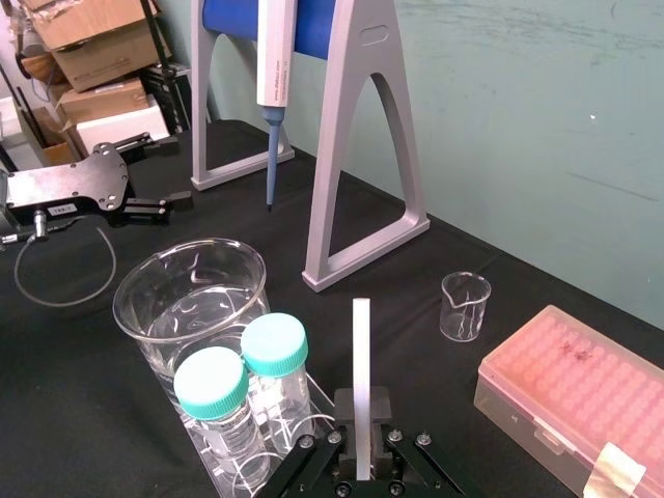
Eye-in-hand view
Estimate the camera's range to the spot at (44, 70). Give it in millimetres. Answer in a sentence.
The depth is 1729 millimetres.
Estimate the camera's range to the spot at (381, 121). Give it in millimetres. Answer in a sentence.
The depth is 882 millimetres.
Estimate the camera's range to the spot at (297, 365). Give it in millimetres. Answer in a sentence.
The depth is 211 millimetres.
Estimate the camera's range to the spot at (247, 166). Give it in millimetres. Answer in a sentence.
The depth is 619 millimetres.
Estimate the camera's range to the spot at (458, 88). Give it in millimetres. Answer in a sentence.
The depth is 700 millimetres.
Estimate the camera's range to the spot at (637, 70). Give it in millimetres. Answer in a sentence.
The depth is 491 millimetres.
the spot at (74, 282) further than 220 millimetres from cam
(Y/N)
Y.
